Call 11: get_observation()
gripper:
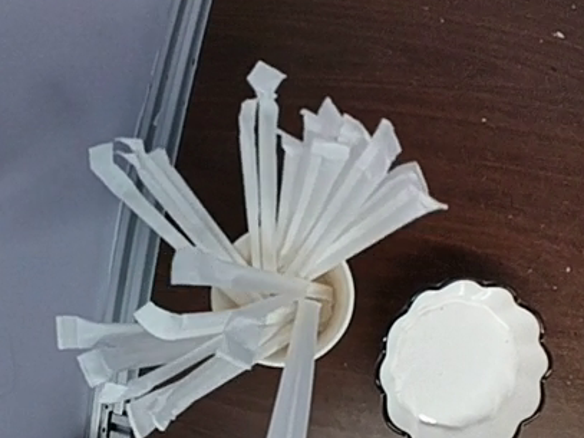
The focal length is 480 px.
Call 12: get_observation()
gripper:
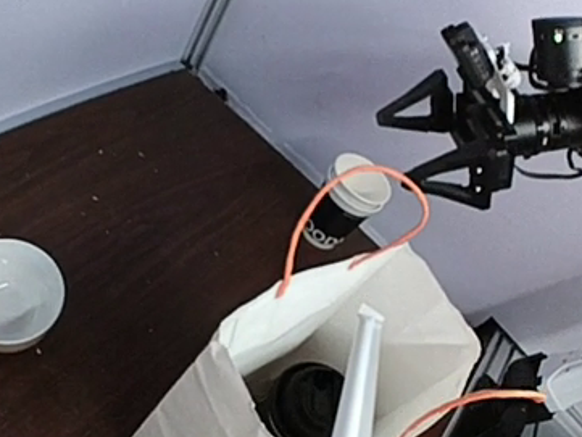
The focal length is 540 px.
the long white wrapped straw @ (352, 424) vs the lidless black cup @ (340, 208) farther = The lidless black cup
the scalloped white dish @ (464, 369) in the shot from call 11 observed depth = 0.365 meters
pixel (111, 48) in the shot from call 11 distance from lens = 0.406 meters
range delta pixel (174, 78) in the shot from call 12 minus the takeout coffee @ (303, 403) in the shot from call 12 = 0.439 meters
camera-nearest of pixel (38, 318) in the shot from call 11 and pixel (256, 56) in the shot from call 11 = Pixel (38, 318) in the shot from call 11
